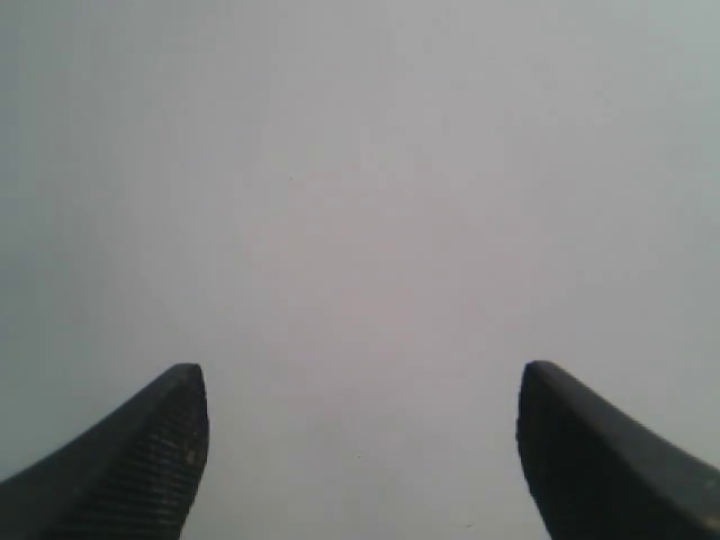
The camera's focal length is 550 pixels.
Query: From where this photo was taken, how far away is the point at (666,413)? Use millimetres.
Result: 619 millimetres
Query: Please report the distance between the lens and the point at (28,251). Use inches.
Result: 30.6 inches
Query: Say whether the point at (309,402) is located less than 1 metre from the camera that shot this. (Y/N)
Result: Y
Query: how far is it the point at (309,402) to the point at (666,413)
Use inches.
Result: 16.3 inches
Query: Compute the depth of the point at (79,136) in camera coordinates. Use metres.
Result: 0.745 metres
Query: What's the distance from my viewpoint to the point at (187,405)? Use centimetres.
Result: 10.8 centimetres
